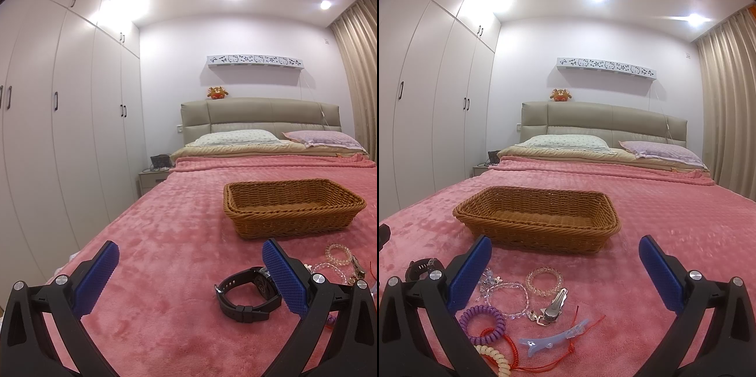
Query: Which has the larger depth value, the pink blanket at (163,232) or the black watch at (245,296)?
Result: Probably the pink blanket.
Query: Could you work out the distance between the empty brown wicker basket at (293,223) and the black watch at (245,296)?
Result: approx 5.9 inches
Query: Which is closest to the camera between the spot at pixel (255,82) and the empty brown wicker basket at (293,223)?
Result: That's the empty brown wicker basket at (293,223).
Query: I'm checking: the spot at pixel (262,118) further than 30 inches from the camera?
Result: Yes
